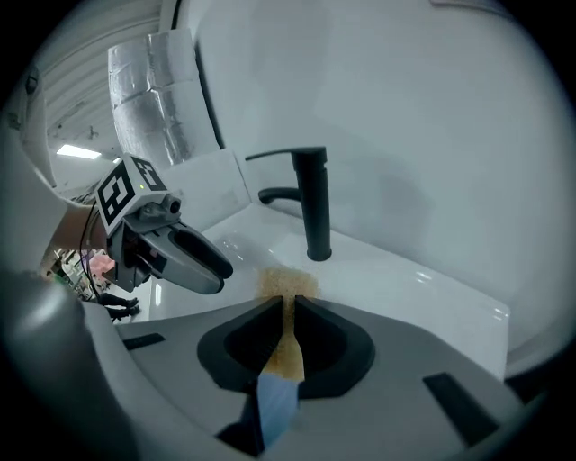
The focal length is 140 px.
Can you tell if the sponge seen at (286, 284) is more than 30 cm away from the camera?
no
Can you tell if the spot at (237, 140) is more than 20 cm away from the camera?
yes
Can you tell if the spot at (330, 200) is more than 10 cm away from the camera?
yes
Can you tell if the spot at (322, 131) is more than 8 cm away from the camera?
yes
Can you tell if the spot at (315, 191) is more than 37 cm away from the camera?
no
Can you tell if the spot at (198, 284) is more than 20 cm away from the camera?
no
Would the spot at (225, 169) be more than 90 cm from the camera in this shot?
no
So how far is the sponge seen at (286, 284) from the spot at (225, 169)? I need it in cm. No need to be exact.
Straight line: 48 cm.
